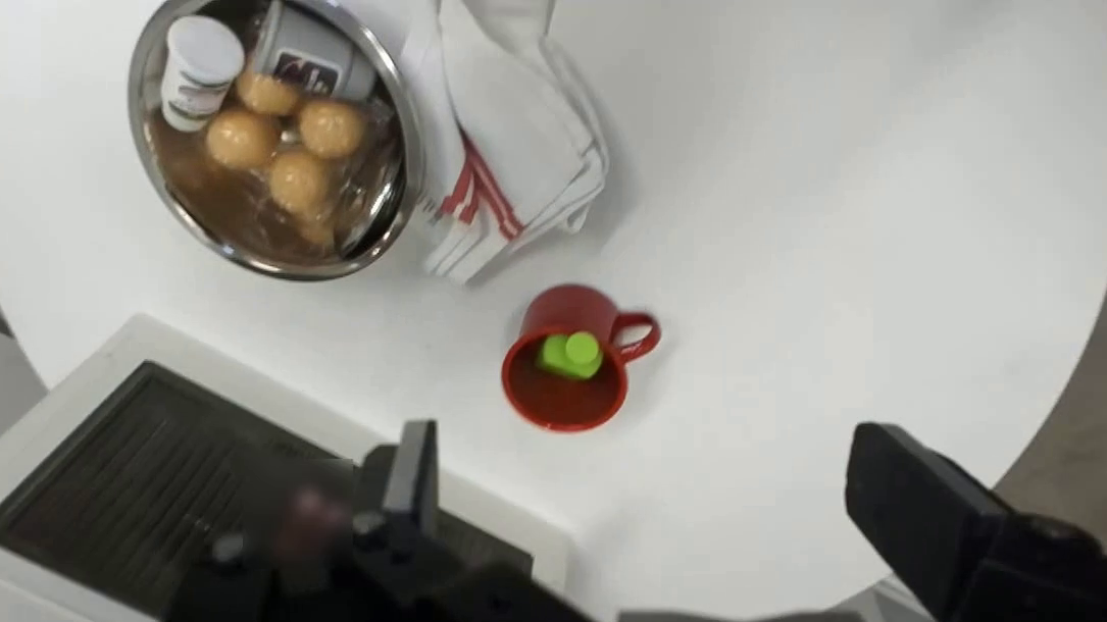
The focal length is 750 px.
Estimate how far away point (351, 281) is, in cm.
63.3
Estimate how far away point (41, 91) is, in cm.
58.7
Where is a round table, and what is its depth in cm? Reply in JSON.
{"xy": [825, 205], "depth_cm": 52.8}
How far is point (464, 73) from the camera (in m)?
0.46
